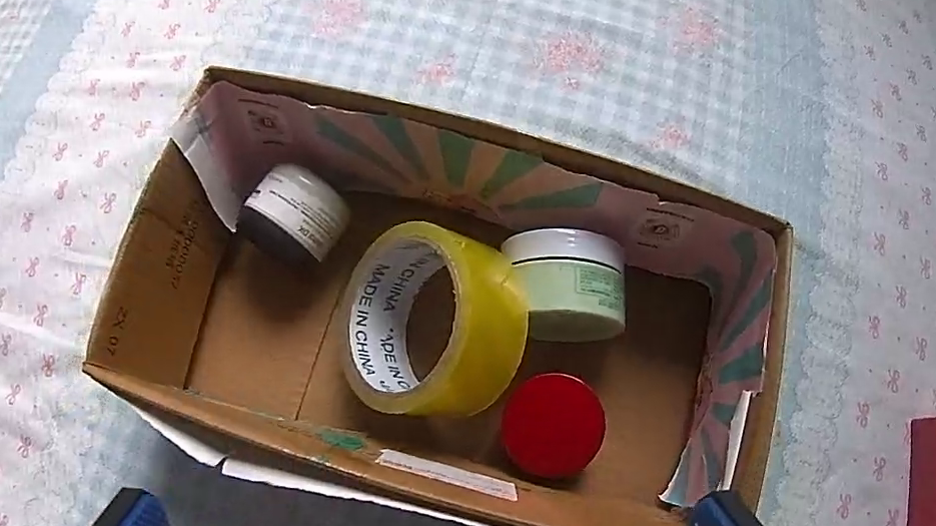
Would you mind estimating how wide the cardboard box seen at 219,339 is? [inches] 7.0 inches
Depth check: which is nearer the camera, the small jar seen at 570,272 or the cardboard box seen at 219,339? the small jar
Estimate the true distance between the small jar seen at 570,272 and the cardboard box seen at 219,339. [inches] 8.2 inches
